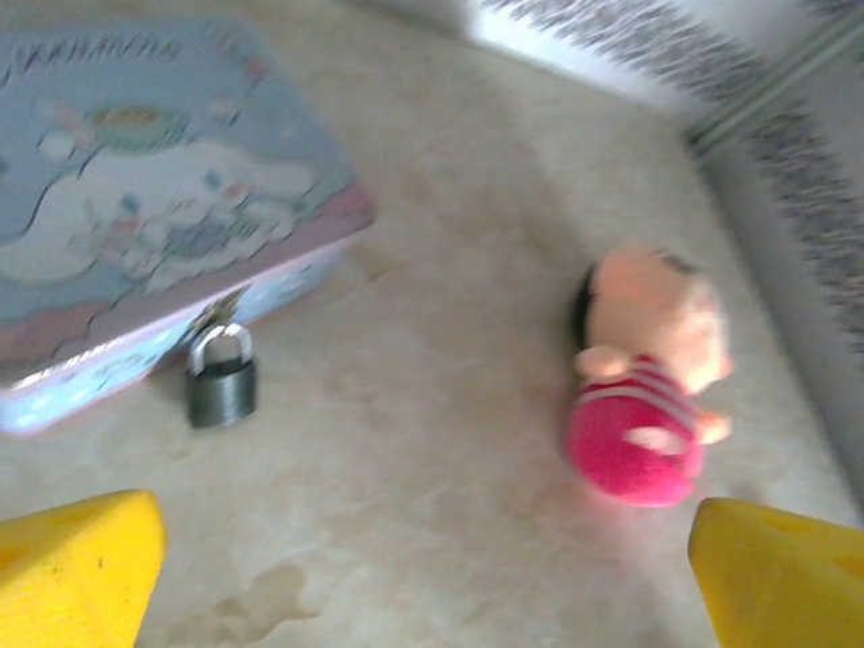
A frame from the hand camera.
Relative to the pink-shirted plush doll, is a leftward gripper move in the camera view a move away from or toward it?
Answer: away from
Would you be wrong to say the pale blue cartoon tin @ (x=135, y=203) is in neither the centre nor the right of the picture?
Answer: no
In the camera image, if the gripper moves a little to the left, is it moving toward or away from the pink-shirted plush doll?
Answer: away from
